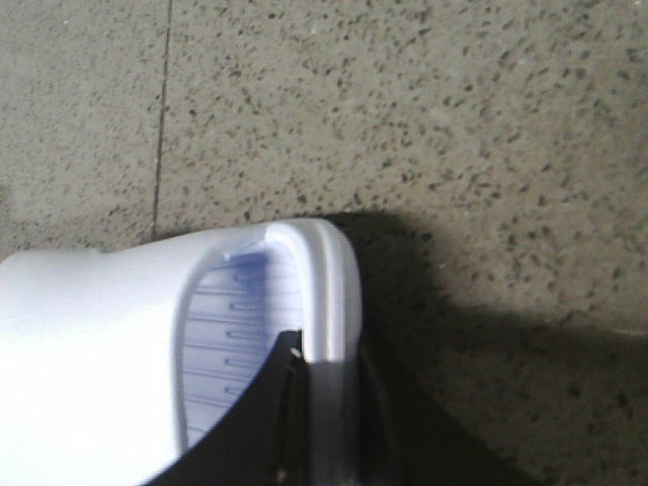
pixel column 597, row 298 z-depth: 10.9cm
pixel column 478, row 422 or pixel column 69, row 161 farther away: Pixel column 69, row 161
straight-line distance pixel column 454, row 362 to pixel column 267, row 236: 5.7cm
